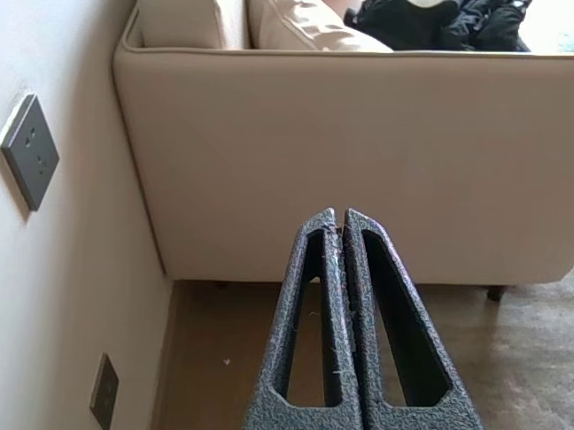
**Question:** Checking: how far is point column 442, row 317 from my camera right now?
A) 131 centimeters
B) 219 centimeters
**Answer:** A) 131 centimeters

**Question:** How far is point column 502, row 312 to point column 72, row 245?
A) 100 centimeters
B) 57 centimeters
**Answer:** A) 100 centimeters

**Question:** What's the camera's distance to point column 502, row 312?
A) 132 centimeters
B) 63 centimeters
**Answer:** A) 132 centimeters

